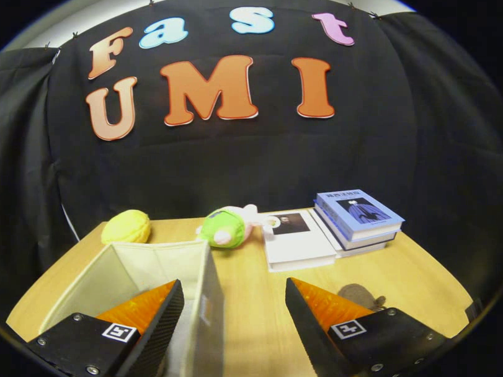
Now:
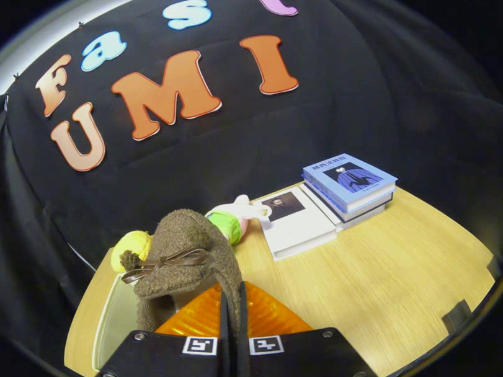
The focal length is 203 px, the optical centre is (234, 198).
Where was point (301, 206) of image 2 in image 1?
[306, 228]
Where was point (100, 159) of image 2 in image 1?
[125, 132]
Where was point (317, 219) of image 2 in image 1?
[319, 242]
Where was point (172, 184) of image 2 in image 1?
[186, 177]
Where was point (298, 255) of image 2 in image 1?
[291, 272]
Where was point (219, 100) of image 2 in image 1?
[256, 109]
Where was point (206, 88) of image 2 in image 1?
[248, 94]
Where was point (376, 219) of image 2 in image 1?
[374, 254]
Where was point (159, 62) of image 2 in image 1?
[212, 59]
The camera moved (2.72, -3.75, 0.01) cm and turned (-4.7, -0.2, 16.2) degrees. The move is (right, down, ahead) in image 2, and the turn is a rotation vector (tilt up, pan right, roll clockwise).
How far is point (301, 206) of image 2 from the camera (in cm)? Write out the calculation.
Same point in image 1: (306, 228)
Lens distortion: too large to triangulate
Depth by eye ≈ 54.1 cm
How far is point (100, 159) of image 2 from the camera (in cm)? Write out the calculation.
Same point in image 1: (125, 132)
Lens distortion: too large to triangulate
Depth by eye ≈ 68.4 cm
